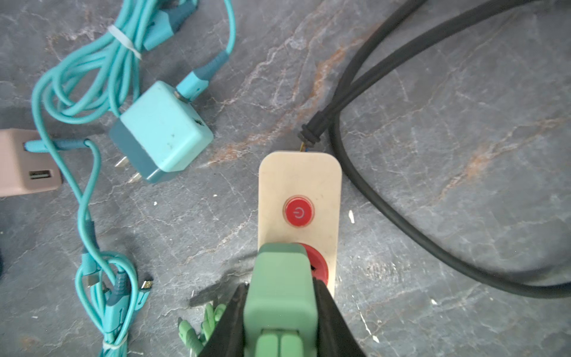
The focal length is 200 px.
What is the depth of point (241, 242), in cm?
14.8
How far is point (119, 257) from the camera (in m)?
0.143
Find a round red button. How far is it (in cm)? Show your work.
Pixel: (298, 211)
Edges: (283, 210), (314, 213)
Size in the image = √((314 - 283)² + (213 - 210)²) = 31 px
Physical size ≈ 1.8 cm
Depth = focal length × physical size / size in the image = 200 × 1.8 / 31 = 11.6 cm
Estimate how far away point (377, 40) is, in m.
0.124
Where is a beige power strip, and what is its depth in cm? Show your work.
Pixel: (327, 182)
Edges: (258, 218), (339, 224)
Size in the image = √((339 - 258)² + (224 - 218)²) = 81 px
Physical size ≈ 4.6 cm
Depth = focal length × physical size / size in the image = 200 × 4.6 / 81 = 11.4 cm
